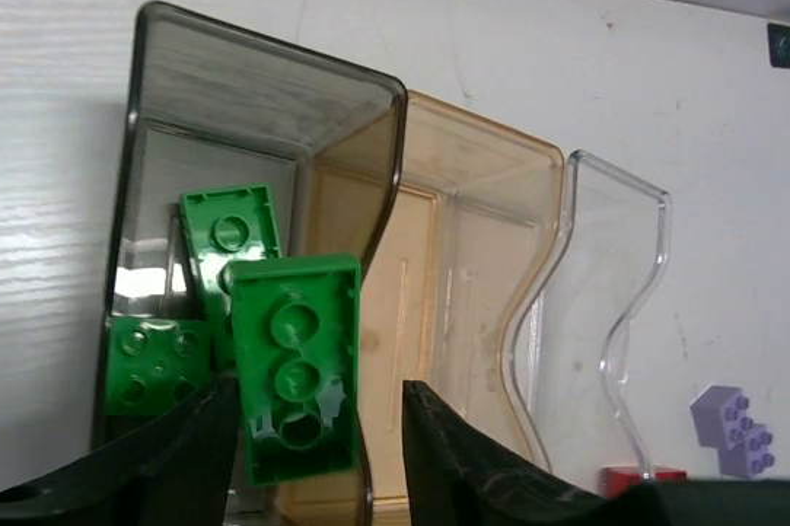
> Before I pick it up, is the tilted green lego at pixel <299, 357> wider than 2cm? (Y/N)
Y
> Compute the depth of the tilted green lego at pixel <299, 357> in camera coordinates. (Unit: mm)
The camera is 165mm from the tilted green lego at pixel <299, 357>.
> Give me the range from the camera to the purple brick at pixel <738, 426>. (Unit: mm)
382mm, roughly.
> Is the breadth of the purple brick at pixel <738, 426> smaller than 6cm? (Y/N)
Y
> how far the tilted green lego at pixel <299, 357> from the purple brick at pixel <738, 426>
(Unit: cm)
Roughly 35.9cm in a straight line.
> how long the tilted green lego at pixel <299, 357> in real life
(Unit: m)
Somewhere around 0.064m.
